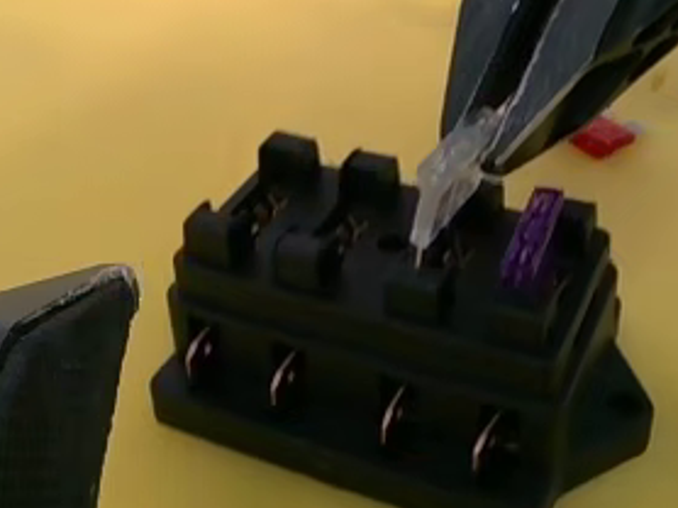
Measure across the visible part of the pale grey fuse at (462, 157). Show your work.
Real span ≈ 2.2 cm
Edge pixels: (415, 217), (511, 97)
Span in pixels = √((511 - 415)² + (217 - 97)²) = 154 px
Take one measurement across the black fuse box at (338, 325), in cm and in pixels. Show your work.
Real span ≈ 7.5 cm
Edge pixels: (172, 287), (645, 396)
Span in pixels = √((645 - 172)² + (396 - 287)²) = 485 px
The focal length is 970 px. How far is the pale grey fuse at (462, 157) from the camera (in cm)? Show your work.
Distance = focal length · real span / span in pixels = 970 · 2.2 / 154 = 13.9 cm
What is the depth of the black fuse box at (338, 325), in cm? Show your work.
Distance = focal length · real span / span in pixels = 970 · 7.5 / 485 = 15.0 cm
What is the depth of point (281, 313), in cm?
14.5
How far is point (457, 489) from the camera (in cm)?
13.5
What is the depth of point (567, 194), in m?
0.204
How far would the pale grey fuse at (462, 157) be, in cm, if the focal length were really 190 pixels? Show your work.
Distance = focal length · real span / span in pixels = 190 · 2.2 / 154 = 2.7 cm
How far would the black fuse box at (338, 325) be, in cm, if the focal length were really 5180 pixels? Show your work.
Distance = focal length · real span / span in pixels = 5180 · 7.5 / 485 = 80.1 cm
